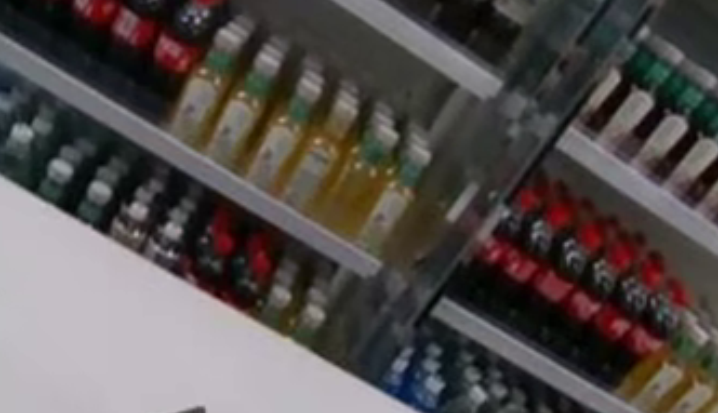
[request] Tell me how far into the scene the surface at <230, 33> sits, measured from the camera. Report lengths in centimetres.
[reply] 112.5
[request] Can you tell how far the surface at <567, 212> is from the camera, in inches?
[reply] 51.0
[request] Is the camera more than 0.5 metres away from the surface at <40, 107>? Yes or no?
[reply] Yes.
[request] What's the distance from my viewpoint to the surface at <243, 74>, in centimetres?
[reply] 117.6
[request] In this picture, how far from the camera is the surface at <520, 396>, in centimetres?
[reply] 146.4
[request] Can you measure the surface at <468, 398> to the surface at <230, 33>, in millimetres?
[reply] 773
